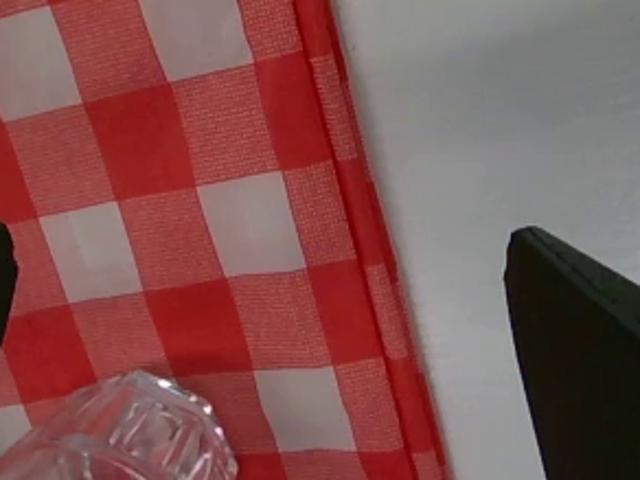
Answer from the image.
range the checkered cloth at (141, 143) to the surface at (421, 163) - 86 mm
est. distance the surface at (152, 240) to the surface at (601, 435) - 190 mm
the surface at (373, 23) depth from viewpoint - 248 mm
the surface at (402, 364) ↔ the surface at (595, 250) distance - 68 mm
